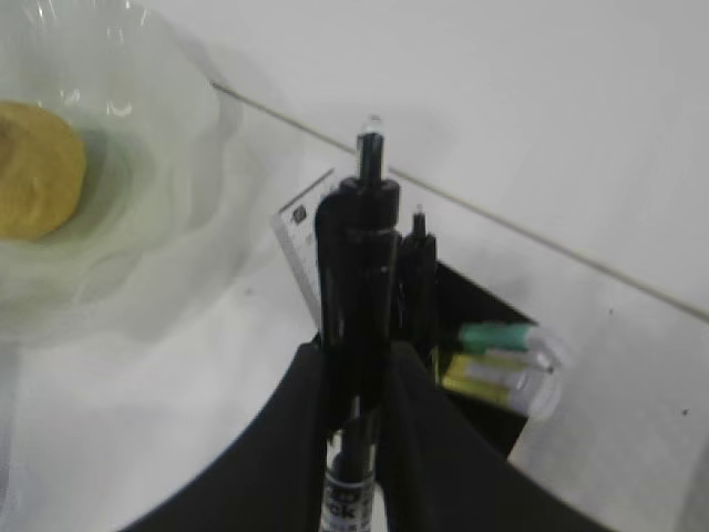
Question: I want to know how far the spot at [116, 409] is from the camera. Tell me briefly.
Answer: Roughly 0.286 metres.

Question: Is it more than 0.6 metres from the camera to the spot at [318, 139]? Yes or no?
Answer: No.

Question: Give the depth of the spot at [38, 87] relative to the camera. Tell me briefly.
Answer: Estimated at 0.357 metres.

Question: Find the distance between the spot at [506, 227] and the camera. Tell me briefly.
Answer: I'd say 0.319 metres.

